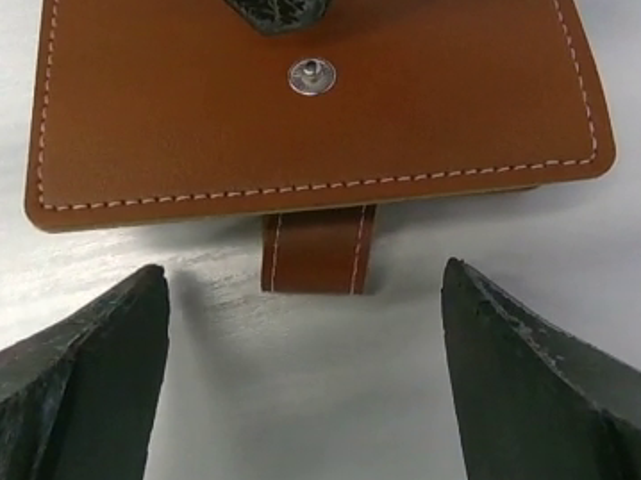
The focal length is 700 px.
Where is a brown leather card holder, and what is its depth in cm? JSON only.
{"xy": [172, 118], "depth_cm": 12.9}
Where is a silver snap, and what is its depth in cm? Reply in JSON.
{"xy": [311, 75], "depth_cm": 13.2}
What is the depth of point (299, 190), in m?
0.124
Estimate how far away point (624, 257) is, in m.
0.156
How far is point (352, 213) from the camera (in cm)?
14.1
